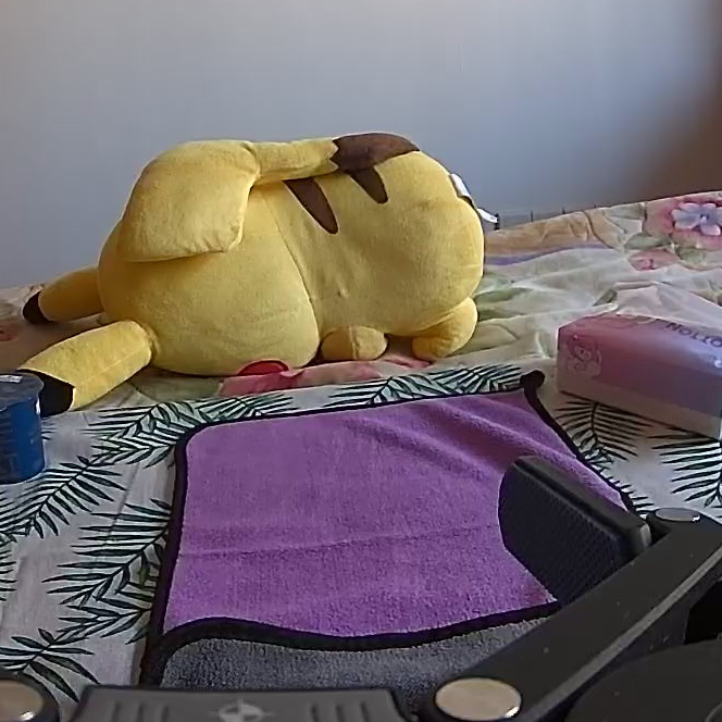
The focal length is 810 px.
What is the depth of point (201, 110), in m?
1.704
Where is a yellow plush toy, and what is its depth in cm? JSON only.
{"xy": [293, 264], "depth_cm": 74.9}
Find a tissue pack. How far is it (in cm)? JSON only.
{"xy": [662, 373], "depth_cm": 52.4}
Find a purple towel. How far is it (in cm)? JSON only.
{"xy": [358, 503], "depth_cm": 48.2}
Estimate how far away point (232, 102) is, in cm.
170.2
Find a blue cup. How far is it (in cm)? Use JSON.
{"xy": [1, 427], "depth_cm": 53.7}
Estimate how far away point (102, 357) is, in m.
0.692
